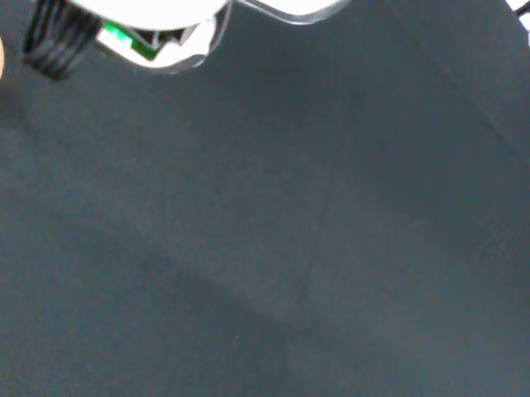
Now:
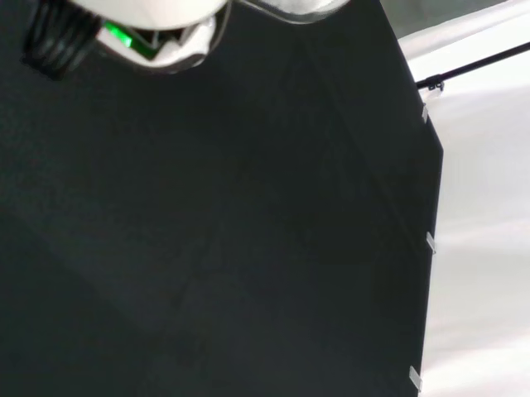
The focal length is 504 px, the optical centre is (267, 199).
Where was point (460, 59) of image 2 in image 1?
out of view
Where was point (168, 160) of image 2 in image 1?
[265, 148]
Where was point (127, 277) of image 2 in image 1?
[249, 271]
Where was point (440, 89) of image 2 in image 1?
out of view
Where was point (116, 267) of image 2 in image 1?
[236, 263]
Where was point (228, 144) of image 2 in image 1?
[321, 119]
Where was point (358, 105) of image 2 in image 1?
[453, 48]
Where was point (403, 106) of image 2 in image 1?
[505, 38]
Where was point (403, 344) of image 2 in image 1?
out of view
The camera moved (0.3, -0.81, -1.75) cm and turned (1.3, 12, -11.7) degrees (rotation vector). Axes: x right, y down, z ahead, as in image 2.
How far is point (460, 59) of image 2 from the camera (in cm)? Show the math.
Match in image 1: out of view, so can't triangulate
Estimated depth ≈ 121.7 cm
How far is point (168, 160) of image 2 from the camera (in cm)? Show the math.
Match in image 1: (265, 148)
Lens distortion: small
Corrected for the turn = (265, 148) rotated by (-1.3, -12, 11.7) degrees = (168, 148)
Disparity in y = 148 - 160 = -12 px
Pixels from centre = 148 - 199 = -51 px
Depth = (focal length × move down - pixels from centre × move ahead) / disparity = (504 × (-0.81) - (-51) × (-1.75)) / (-12) = (-408.24 - 89.25) / (-12) = -497.49 / (-12) = 41.5 cm
